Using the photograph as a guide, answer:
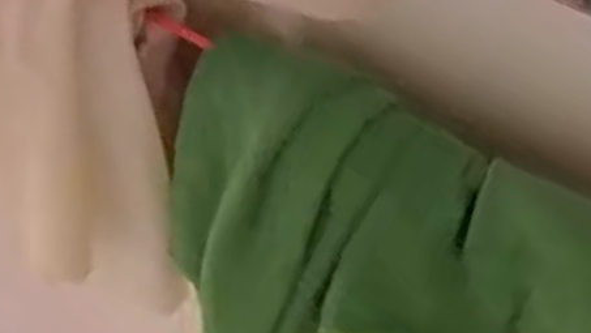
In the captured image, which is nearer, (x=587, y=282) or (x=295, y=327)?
(x=587, y=282)

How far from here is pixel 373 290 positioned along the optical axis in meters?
0.37

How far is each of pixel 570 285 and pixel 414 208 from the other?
57mm

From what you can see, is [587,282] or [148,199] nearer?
[587,282]

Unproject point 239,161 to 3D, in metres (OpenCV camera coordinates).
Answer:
(-0.021, -0.002, 0.372)

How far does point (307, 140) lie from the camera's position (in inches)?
13.98

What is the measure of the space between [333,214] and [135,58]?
0.10 meters

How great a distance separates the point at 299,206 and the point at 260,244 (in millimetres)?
24

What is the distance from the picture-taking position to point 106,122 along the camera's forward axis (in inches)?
15.68

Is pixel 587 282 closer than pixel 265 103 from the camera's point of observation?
Yes

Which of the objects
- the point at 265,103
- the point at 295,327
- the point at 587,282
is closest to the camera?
the point at 587,282

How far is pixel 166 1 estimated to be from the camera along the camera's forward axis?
1.285ft

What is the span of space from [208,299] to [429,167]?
10.6cm

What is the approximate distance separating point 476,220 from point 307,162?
0.06m

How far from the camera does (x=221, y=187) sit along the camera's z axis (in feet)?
1.25

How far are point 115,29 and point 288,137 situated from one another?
8.4cm

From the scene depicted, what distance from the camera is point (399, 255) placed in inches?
14.15

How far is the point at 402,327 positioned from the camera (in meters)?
0.38

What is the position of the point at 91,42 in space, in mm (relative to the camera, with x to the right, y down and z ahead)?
(-77, -47, 385)

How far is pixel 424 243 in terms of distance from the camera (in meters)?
0.35

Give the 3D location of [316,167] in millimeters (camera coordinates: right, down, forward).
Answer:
(7, 0, 358)

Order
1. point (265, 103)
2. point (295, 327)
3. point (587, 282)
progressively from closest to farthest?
point (587, 282) → point (265, 103) → point (295, 327)

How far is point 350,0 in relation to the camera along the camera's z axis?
255mm
